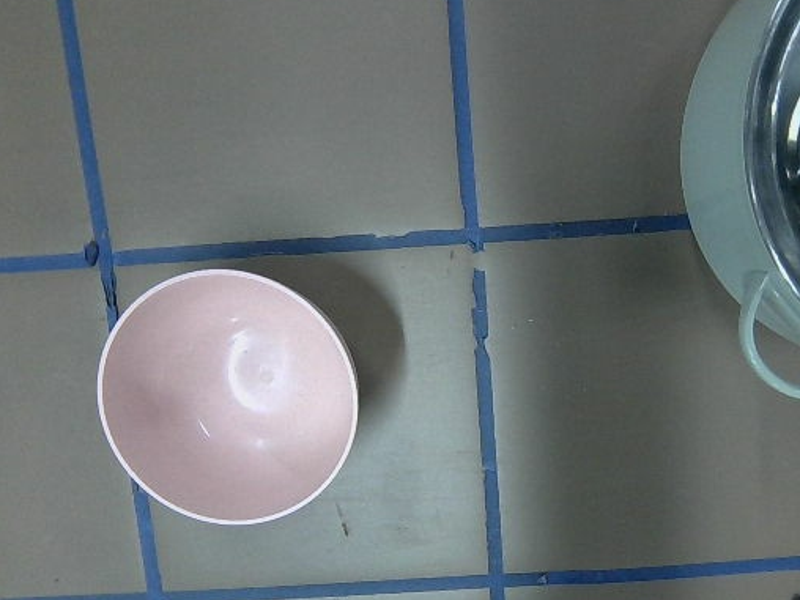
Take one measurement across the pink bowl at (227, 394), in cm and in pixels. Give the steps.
Actual size ≈ 14.8 cm
Edges: (227, 271), (227, 523)
Apparent size = 523 - 271 = 252 px
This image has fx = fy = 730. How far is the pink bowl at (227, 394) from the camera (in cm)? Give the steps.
Distance = focal length * actual size / apparent size = 730 * 14.8 / 252 = 42.9 cm
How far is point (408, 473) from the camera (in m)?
0.495
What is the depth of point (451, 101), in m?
0.452
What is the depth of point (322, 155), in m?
0.458
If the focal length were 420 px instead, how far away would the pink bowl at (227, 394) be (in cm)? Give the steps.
Distance = focal length * actual size / apparent size = 420 * 14.8 / 252 = 24.7 cm
